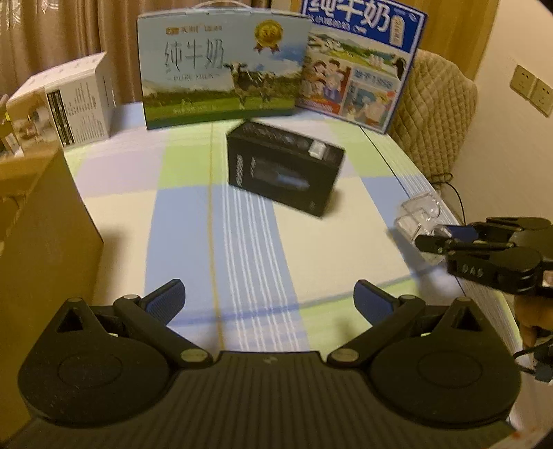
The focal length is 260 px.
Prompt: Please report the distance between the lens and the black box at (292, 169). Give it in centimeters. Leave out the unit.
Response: 27.0

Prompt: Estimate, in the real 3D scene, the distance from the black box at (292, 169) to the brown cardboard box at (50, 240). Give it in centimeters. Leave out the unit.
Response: 23.9

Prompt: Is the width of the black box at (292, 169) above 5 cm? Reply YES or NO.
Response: YES

